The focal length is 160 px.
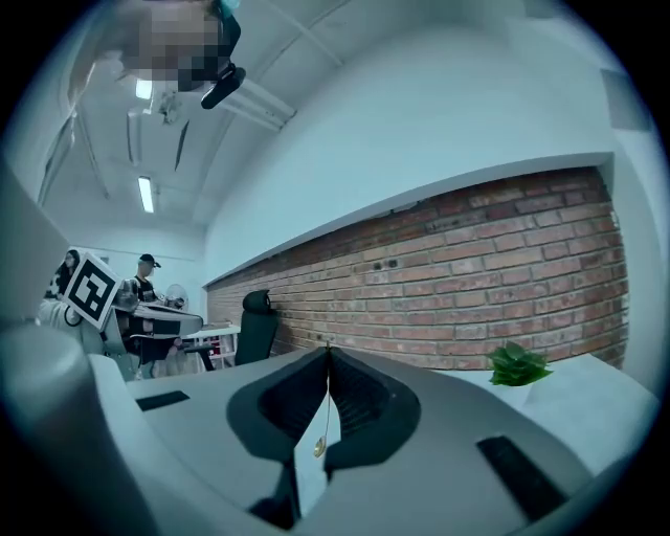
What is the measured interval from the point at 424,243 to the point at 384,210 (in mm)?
213

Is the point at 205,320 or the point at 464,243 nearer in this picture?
the point at 464,243

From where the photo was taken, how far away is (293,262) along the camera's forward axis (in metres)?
1.08

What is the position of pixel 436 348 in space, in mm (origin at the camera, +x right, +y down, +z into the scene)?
(395, 281, 495)

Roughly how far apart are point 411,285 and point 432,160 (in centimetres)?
46.9

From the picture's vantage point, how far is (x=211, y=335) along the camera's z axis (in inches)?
49.40

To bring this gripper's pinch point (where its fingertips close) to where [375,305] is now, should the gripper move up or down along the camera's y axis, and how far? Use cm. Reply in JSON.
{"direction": "down", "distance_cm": 8.9}

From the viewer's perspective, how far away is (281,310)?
113.6cm

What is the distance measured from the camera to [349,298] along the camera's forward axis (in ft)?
2.51

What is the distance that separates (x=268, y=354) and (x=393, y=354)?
28.82 inches

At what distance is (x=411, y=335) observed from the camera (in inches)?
22.07

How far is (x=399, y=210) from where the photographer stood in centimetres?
63.1

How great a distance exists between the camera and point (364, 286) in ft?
2.35

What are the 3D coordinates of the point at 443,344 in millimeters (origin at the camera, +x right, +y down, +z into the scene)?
(415, 265, 480)

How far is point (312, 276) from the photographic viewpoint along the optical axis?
0.94 meters

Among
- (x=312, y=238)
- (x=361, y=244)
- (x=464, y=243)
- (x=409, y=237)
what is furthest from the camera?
(x=312, y=238)

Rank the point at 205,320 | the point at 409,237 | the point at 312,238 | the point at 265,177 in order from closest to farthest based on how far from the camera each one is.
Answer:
the point at 409,237
the point at 312,238
the point at 265,177
the point at 205,320

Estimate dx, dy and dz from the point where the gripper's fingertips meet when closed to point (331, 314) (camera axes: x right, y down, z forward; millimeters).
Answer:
(9, 169, 722)

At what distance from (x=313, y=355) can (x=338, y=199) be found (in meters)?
0.71

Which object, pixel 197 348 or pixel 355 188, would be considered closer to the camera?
pixel 355 188

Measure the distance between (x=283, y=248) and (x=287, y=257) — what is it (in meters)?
0.10

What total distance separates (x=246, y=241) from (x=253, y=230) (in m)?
0.16

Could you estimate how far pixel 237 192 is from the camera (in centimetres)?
185.8

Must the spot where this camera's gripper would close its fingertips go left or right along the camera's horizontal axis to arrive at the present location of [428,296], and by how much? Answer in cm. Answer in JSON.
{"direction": "right", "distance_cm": 37.8}

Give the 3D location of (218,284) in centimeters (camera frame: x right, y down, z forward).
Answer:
(-205.2, 19.9, 251.3)

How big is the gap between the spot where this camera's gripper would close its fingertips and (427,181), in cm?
59.3

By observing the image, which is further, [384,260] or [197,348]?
[197,348]
